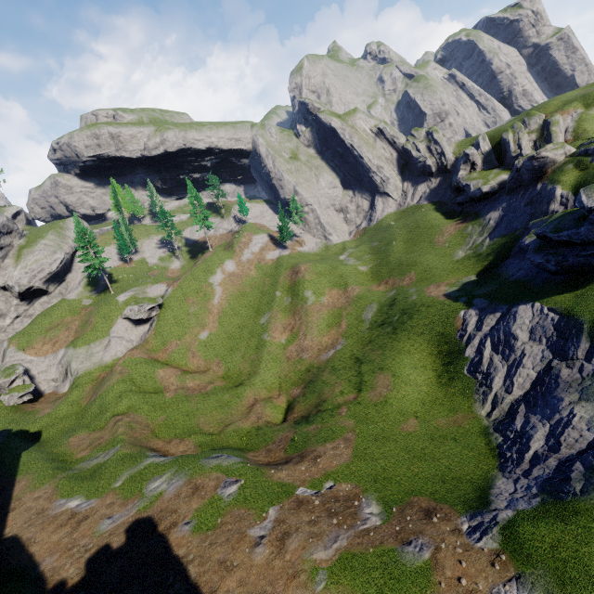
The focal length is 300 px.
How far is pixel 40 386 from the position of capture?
49.6 meters

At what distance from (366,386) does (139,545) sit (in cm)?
2430

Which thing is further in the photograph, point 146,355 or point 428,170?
point 428,170

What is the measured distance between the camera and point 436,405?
1163 inches

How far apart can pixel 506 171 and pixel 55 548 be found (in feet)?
243

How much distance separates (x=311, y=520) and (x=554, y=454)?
1637 centimetres

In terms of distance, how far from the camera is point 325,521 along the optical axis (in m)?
19.0

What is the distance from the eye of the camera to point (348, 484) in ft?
73.7

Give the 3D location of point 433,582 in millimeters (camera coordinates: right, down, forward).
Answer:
(6504, 13558, 14109)

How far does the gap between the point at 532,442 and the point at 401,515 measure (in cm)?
1101

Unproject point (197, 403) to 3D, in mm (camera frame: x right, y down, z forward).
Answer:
(-13637, 14525, 40594)

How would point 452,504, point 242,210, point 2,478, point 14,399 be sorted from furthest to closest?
point 242,210
point 14,399
point 2,478
point 452,504

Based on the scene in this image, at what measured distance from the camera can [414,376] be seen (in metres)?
33.2

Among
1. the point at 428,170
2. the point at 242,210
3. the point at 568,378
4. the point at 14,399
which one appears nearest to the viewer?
the point at 568,378

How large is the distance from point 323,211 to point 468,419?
58.8 m

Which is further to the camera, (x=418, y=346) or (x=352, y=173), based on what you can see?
(x=352, y=173)

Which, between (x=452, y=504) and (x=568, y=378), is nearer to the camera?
(x=452, y=504)

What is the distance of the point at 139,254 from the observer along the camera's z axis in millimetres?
74500

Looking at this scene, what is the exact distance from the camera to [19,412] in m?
42.5

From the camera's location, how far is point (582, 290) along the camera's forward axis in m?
26.2

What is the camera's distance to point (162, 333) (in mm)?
53844

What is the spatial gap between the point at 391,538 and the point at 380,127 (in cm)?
7939

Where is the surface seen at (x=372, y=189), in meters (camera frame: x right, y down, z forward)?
(18.82, -26.66, 73.88)
